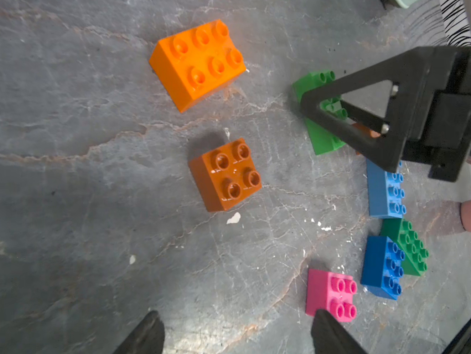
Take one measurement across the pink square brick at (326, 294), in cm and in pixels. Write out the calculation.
Actual size ≈ 3.7 cm
Opposite edges: (306, 293), (353, 297)
Size in the image = sqrt((353 - 306)^2 + (297 - 293)^2) = 47 px
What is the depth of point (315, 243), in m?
0.200
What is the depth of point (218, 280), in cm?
14.4
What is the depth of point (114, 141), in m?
0.121
